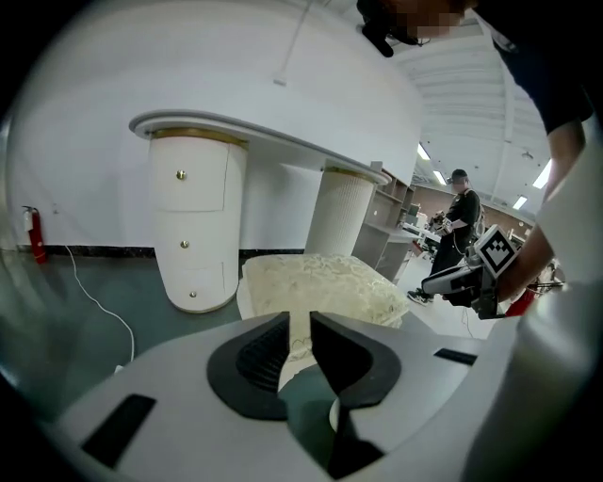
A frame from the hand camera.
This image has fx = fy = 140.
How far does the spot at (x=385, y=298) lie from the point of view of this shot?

27.1 centimetres

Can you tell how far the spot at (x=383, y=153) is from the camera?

124.4 centimetres

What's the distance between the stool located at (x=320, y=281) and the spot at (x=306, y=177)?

92.9 centimetres

